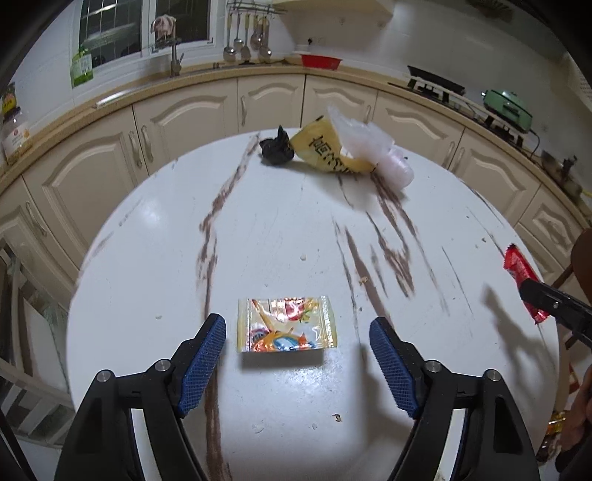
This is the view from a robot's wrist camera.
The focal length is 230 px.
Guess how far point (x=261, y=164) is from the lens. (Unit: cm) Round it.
Close to 31 centimetres.
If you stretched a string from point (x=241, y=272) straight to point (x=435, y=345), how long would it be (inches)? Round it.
Best guess: 7 inches.
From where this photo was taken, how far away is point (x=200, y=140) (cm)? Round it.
About 76 centimetres from the camera.
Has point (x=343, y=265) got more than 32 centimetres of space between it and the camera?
No.
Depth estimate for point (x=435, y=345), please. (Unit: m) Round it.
Close to 0.15 metres.
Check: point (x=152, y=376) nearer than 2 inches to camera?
No.
